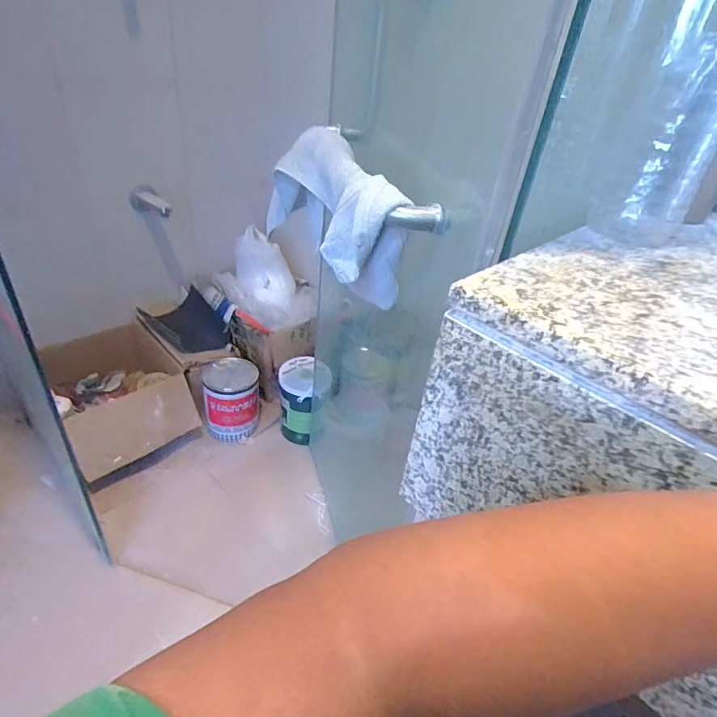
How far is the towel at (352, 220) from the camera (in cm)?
66.1
